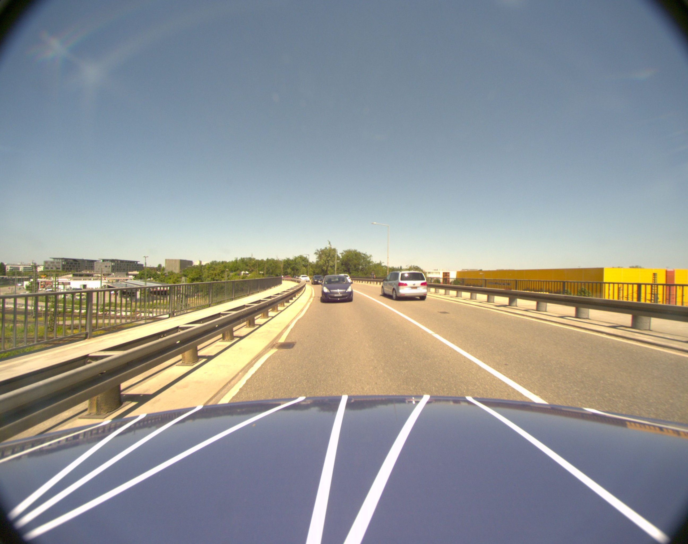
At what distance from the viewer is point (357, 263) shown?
62.7m

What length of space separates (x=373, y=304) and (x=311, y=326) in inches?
213

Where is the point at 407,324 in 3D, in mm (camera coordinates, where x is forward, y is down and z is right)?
(7808, 1595, 2016)

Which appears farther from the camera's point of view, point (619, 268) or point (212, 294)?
point (619, 268)

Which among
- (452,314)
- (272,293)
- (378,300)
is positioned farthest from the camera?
(272,293)

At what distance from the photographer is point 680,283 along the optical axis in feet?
262

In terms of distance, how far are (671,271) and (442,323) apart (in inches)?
4998

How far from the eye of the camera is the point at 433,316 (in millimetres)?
8911

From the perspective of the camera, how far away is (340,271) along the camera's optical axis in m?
62.1

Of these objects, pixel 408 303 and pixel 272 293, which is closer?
pixel 408 303

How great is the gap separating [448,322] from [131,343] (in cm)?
849

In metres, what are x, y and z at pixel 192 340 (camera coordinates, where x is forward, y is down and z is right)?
(3.43, 0.93, -2.17)

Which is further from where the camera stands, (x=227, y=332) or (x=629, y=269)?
(x=629, y=269)

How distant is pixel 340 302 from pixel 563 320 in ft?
28.1

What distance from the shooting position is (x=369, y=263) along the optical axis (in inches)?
2563

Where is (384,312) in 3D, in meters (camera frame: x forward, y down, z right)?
(10.11, 1.58, 1.64)

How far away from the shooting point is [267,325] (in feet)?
24.2

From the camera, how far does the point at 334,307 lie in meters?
11.7

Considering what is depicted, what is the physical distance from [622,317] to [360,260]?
191ft

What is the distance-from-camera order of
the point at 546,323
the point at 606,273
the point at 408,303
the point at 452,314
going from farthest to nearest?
the point at 606,273, the point at 408,303, the point at 452,314, the point at 546,323

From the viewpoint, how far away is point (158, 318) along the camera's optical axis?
22.2 feet

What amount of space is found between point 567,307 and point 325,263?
63684mm

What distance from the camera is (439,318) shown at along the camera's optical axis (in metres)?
8.60
